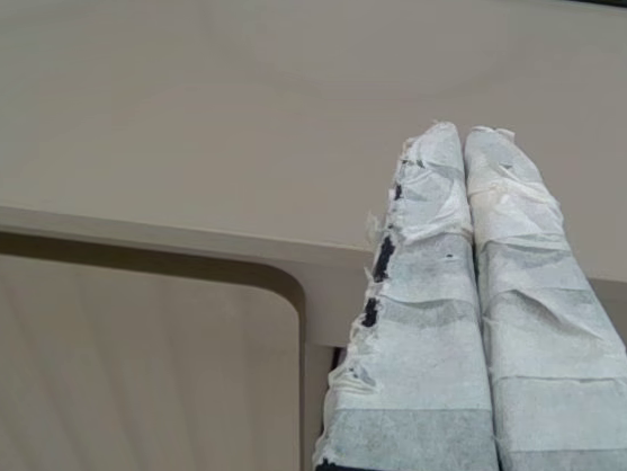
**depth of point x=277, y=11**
46.4 centimetres

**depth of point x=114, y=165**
36.2 centimetres

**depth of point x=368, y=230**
33.3 centimetres

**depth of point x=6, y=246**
36.5 centimetres

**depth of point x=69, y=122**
38.5 centimetres

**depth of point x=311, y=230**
33.4 centimetres

